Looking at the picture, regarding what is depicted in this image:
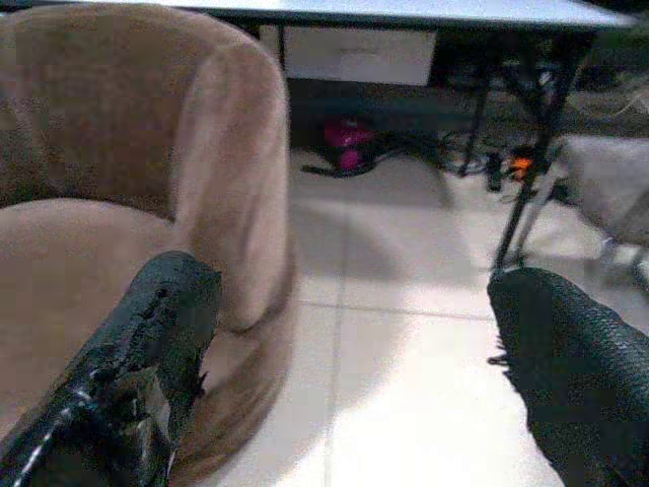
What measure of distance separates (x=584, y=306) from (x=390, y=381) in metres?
0.926

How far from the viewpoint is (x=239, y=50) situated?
665mm

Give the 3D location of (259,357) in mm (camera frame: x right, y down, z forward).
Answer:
(-99, 176, 611)

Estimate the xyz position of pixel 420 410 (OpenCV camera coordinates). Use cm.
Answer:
(20.4, 36.9, 88.7)

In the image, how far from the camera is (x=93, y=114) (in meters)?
0.769

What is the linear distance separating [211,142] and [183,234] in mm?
133

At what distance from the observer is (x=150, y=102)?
0.723m

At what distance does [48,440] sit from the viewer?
89 mm

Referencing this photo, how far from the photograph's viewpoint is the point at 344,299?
1147mm

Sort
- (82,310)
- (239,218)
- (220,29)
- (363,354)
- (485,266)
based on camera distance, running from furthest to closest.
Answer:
(485,266) > (363,354) > (220,29) > (82,310) > (239,218)

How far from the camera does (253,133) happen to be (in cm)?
54.1

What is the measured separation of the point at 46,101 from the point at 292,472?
85.0 cm

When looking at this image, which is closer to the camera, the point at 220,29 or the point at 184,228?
the point at 184,228

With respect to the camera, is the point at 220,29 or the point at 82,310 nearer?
the point at 82,310

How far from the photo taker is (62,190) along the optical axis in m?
0.861

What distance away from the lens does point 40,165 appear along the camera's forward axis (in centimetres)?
83.1

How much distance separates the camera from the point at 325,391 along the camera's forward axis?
92.7cm

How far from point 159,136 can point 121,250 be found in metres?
0.211

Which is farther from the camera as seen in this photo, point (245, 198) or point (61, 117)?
point (61, 117)

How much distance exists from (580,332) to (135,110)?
0.810 m

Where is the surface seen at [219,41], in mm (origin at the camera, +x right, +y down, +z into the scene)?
(-177, -331, 685)

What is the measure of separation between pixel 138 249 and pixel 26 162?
0.333 meters

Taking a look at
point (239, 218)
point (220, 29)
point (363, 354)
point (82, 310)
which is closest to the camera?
point (239, 218)
